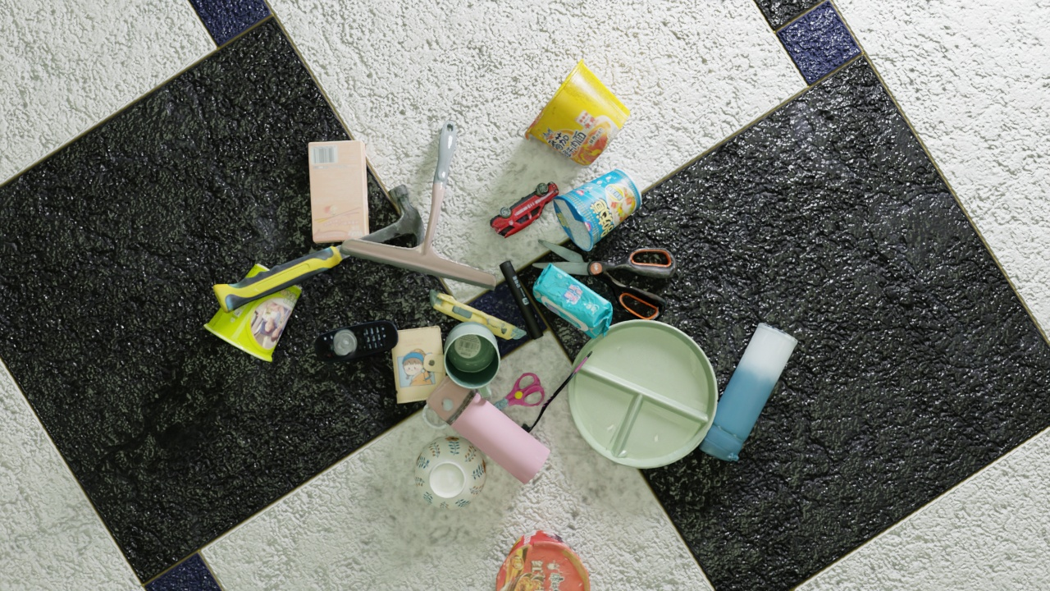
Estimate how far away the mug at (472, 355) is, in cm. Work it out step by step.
Edges: (482, 324), (482, 396)
Actual size across the view ~ 10.9 cm
Size in the image = 396 - 324 = 72 px
Focal length ~ 750 px
Depth = focal length * actual size / size in the image = 750 * 10.9 / 72 = 113.5 cm
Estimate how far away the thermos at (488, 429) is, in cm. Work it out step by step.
Edges: (435, 387), (541, 469)
Actual size across the view ~ 20.4 cm
Size in the image = sqrt((541 - 435)**2 + (469 - 387)**2) = 134 px
Depth = focal length * actual size / size in the image = 750 * 20.4 / 134 = 114.2 cm
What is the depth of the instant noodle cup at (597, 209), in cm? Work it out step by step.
Edges: (563, 230), (628, 175)
Actual size across the view ~ 12.9 cm
Size in the image = sqrt((628 - 563)**2 + (230 - 175)**2) = 85 px
Depth = focal length * actual size / size in the image = 750 * 12.9 / 85 = 113.8 cm
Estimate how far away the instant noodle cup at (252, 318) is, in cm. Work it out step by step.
Edges: (266, 268), (224, 341)
Actual size across the view ~ 12.9 cm
Size in the image = sqrt((266 - 224)**2 + (341 - 268)**2) = 84 px
Depth = focal length * actual size / size in the image = 750 * 12.9 / 84 = 115.2 cm
